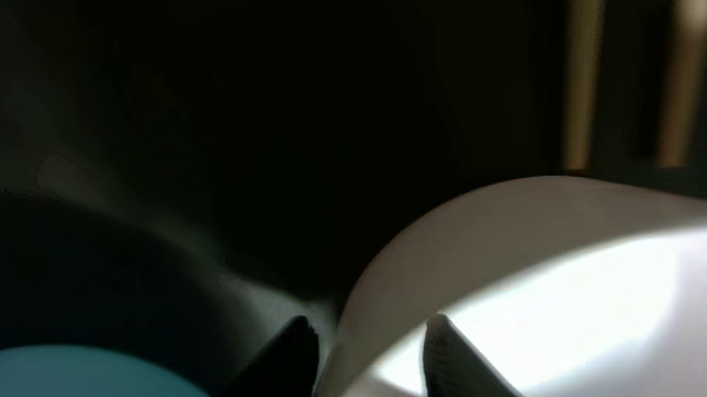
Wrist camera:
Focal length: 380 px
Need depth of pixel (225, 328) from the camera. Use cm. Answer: 10.8 cm or so.
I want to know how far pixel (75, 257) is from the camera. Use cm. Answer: Its depth is about 9.6 cm.
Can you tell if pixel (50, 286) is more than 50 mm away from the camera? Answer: Yes.
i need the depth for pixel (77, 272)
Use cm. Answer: Around 9.8 cm.
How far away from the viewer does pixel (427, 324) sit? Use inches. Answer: Around 3.4 in.
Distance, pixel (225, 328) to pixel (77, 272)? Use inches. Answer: Best guess: 1.6 in.
